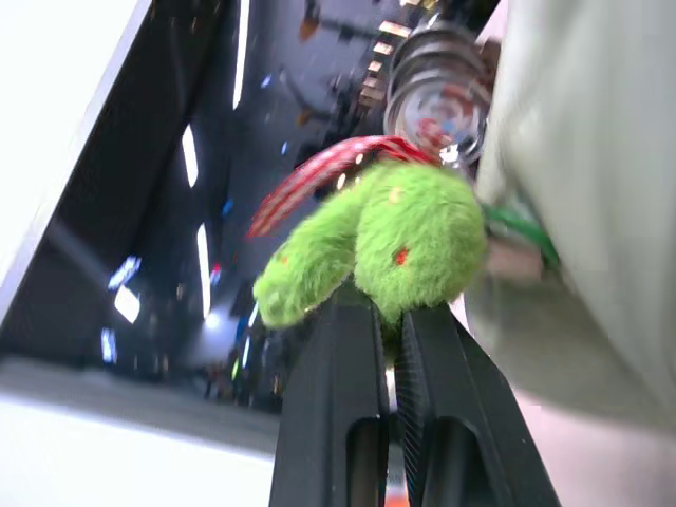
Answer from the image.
Question: Compute the depth of the spot at pixel (387,308) in camera coordinates. Reply in plain English.
Answer: The depth at the spot at pixel (387,308) is 8.0 cm.

Question: Tell me which of the spot at pixel (394,297) and the spot at pixel (401,125) sits nearer to the lens. Reply in plain English.
Answer: Between the spot at pixel (401,125) and the spot at pixel (394,297), the nearer to the camera turns out to be the spot at pixel (394,297).

Question: please estimate depth for the spot at pixel (426,175)
Reply in plain English.
Answer: From the lens, the spot at pixel (426,175) is about 8.6 cm away.

Question: is the spot at pixel (410,321) closer than 5.5 cm to the camera
(yes/no)
Answer: no

Question: The spot at pixel (387,308) to the spot at pixel (426,175), how far? Reply in plain English.
Answer: A straight line from the spot at pixel (387,308) to the spot at pixel (426,175) would be 2.9 cm long.

Question: checking depth order, the spot at pixel (278,287) or the spot at pixel (428,293) nearer the camera? Reply in plain English.
Answer: Of the spot at pixel (278,287) and the spot at pixel (428,293), nearest the camera position is the spot at pixel (428,293).

Question: Tell me the distance between the spot at pixel (394,297) and the spot at pixel (410,321). Reply in plain English.
Answer: The distance of the spot at pixel (394,297) from the spot at pixel (410,321) is about 0.6 cm.

